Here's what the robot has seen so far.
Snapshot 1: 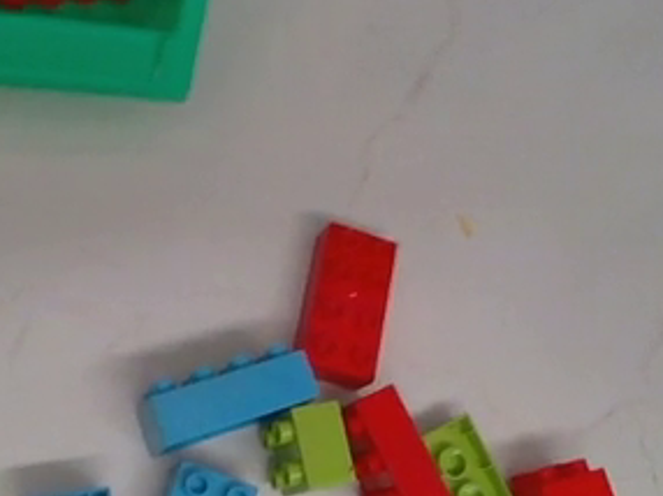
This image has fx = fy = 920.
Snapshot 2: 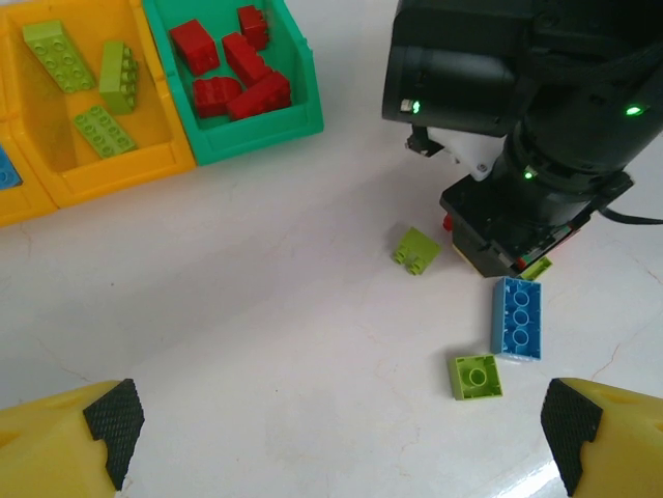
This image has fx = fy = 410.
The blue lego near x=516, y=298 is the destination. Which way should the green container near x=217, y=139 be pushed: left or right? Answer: right
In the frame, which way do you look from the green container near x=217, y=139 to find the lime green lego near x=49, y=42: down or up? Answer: up
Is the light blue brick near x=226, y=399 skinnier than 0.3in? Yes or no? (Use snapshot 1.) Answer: no
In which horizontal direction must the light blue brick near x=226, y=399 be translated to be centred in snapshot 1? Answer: right
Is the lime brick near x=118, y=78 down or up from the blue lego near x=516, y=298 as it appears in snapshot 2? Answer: up
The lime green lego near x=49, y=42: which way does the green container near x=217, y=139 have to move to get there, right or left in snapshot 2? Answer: left
